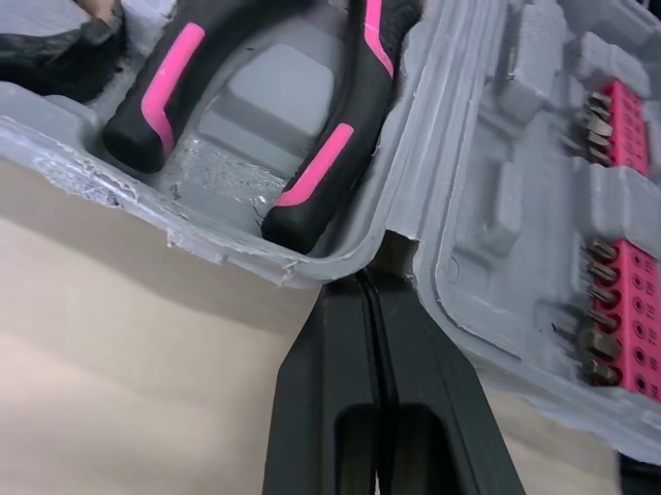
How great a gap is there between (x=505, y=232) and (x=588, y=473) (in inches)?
2.79

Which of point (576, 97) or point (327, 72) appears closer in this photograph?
point (327, 72)

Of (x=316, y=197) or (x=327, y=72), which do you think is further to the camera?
(x=327, y=72)

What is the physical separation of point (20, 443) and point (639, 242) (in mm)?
168

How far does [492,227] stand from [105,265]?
100mm

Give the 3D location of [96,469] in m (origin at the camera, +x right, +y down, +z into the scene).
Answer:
(-0.044, 0.042, 0.076)

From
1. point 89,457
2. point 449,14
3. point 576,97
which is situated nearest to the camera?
point 89,457

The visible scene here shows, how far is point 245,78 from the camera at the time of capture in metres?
0.106

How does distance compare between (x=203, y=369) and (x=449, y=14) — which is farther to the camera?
(x=449, y=14)

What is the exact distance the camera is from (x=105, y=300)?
0.086 meters

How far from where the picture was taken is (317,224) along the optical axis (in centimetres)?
9.0

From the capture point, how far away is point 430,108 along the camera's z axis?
0.113m

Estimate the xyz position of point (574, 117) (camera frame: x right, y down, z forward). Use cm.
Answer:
(9.7, -5.1, 15.5)

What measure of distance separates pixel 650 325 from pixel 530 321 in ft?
0.128

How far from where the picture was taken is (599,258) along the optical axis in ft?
0.414

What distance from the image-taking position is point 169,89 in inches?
3.26

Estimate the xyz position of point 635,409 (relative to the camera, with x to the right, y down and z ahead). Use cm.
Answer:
(7.9, 4.1, 10.1)

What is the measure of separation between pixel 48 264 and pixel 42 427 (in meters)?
0.032

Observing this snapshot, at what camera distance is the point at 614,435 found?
100 millimetres

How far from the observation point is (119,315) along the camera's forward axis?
86 mm

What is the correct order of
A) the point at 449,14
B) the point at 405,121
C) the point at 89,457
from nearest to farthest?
the point at 89,457 → the point at 405,121 → the point at 449,14

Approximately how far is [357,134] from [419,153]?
0.69 inches

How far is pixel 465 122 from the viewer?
0.367ft
